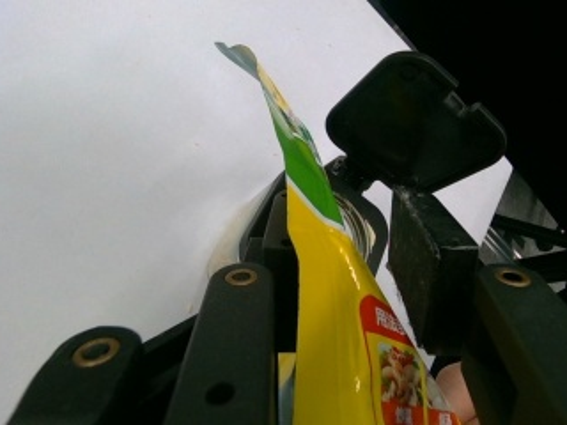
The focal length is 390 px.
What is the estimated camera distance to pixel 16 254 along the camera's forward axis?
218 mm

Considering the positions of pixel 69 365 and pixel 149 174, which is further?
pixel 149 174

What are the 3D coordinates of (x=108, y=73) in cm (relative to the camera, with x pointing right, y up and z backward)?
(-11.6, 9.3, -26.7)

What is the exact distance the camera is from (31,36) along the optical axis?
0.253 metres

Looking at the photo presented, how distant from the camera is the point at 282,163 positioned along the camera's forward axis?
305 mm

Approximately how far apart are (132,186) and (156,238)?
36mm

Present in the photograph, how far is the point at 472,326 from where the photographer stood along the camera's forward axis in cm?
7.7

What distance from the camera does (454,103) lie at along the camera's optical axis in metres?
0.164

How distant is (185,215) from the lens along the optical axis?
10.30 inches

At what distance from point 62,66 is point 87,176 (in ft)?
0.247

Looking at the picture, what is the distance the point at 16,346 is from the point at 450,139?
0.791ft

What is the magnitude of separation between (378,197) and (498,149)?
6.71 inches

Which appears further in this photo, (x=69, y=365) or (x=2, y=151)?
(x=2, y=151)

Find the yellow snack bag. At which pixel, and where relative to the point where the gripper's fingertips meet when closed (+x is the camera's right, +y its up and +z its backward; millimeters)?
[328, 293], offset (-9, -15, 31)

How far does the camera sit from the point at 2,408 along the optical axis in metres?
0.198

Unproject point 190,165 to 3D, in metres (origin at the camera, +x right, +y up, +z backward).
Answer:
(-0.064, 0.033, -0.273)

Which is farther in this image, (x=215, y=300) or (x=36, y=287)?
(x=36, y=287)

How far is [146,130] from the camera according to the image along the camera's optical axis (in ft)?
0.875
